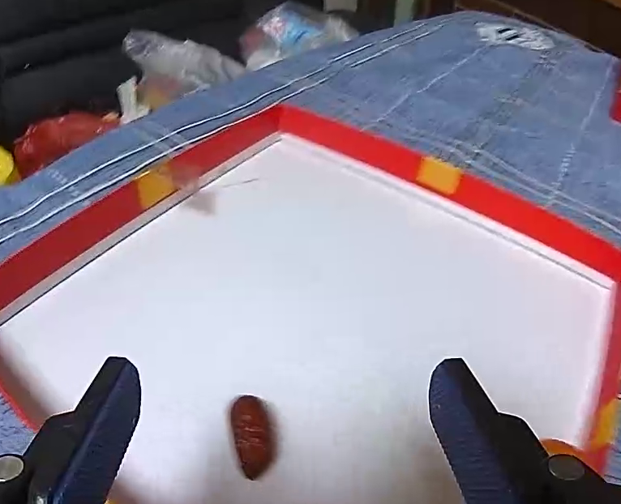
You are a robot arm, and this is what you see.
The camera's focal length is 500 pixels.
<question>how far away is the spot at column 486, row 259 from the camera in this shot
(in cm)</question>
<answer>28.0</answer>
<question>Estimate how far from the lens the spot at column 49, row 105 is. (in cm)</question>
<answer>91.5</answer>
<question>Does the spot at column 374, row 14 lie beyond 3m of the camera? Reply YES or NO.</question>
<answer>NO</answer>
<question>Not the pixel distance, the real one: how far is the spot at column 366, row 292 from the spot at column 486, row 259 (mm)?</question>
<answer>81</answer>
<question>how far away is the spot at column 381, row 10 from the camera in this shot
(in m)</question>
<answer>1.426</answer>
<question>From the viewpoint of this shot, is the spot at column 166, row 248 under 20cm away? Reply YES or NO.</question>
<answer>NO</answer>
